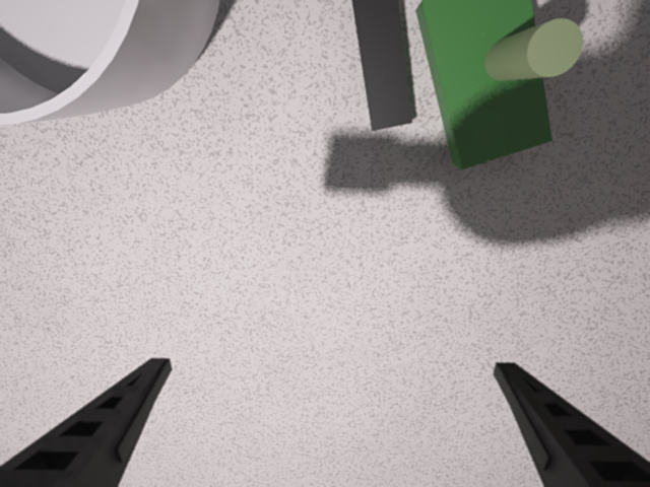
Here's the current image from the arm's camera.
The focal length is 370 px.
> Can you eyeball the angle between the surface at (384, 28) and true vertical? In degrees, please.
90
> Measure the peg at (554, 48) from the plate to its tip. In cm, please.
5
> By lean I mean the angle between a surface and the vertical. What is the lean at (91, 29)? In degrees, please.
90
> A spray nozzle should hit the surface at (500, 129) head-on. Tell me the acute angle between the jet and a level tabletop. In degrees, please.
90
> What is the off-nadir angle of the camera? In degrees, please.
23
